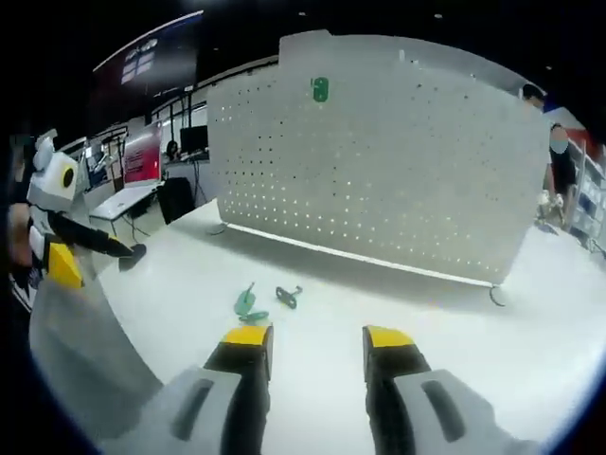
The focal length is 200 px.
Q1. From the camera, how far is the worktop at (427, 322)? Answer in a sentence.
A1. In camera coordinates, the worktop at (427, 322) has a depth of 25.2 cm.

Q2. Range to point (325, 106)? Answer in a sentence.
A2. The image puts point (325, 106) at a depth of 28.0 cm.

Q3. Which one is less deep in the scene, point (331, 209) or point (240, 318)? Answer in a sentence.
A3. Between point (331, 209) and point (240, 318), the one closer to the camera is point (240, 318).

Q4. what is distance of point (358, 230) to the camera
Answer in a sentence.
A4. The image puts point (358, 230) at a depth of 36.6 cm.

Q5. Quick check: how far is point (358, 230) from the worktop at (427, 322)? Answer in a sentence.
A5. The estimated distance from the worktop at (427, 322) to point (358, 230) is 20.5 cm.

Q6. is point (417, 276) behind point (452, 342) depth-wise
(Y/N)
A6. Y

Q7. From point (402, 286), how far is point (325, 106)? Answer in a sentence.
A7. Between point (402, 286) and point (325, 106), the distance is 33.7 cm.

